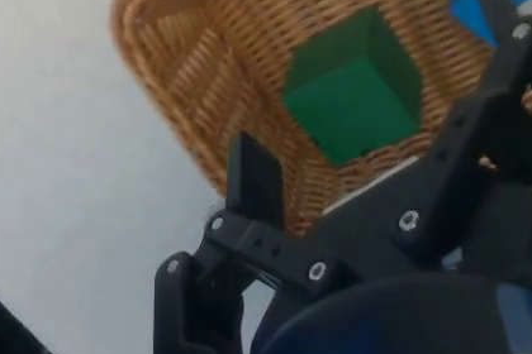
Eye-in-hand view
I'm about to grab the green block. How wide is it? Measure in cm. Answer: The width of the green block is 7 centimetres.
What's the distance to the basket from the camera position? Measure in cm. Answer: In camera coordinates, the basket has a depth of 42 centimetres.
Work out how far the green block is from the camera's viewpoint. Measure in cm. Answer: The green block lies at roughly 36 centimetres from the camera.
